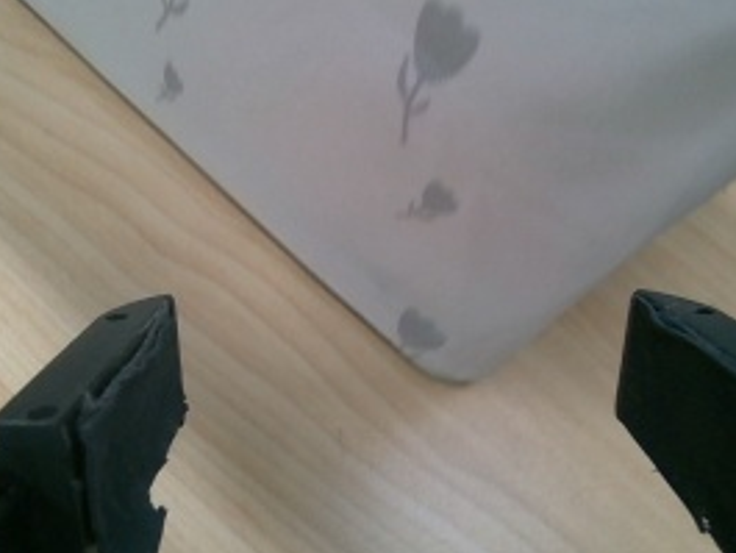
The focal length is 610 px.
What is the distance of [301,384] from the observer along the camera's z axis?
0.690ft

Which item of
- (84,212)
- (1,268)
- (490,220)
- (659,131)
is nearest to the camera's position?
(659,131)

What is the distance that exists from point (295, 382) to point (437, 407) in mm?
53

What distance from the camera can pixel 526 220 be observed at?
16.6cm

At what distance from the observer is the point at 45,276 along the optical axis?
20.4 cm

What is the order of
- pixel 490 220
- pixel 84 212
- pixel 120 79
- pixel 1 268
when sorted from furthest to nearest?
pixel 120 79 > pixel 84 212 > pixel 1 268 > pixel 490 220

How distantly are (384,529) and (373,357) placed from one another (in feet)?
0.20

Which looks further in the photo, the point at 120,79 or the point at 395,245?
the point at 120,79

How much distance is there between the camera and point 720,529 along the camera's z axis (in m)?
0.07

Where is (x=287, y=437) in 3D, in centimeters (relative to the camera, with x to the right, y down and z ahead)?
(-2.7, 5.4, 19.9)

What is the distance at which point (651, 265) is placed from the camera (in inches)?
11.57

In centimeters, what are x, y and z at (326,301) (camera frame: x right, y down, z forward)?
(-1.6, 1.0, 23.1)

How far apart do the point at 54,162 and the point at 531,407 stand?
206 millimetres

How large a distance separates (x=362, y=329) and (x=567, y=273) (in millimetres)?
85

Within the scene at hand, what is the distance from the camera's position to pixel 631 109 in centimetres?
13.5

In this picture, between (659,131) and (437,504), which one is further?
(437,504)

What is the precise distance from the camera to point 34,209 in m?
0.21

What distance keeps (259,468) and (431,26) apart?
0.457 ft

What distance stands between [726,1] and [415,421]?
0.15m

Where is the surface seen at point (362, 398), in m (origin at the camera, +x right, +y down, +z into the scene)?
(-0.002, 0.044, 0.214)

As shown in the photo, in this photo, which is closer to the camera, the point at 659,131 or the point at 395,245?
the point at 659,131

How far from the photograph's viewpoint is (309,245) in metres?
0.23

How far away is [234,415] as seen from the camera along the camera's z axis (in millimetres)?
198
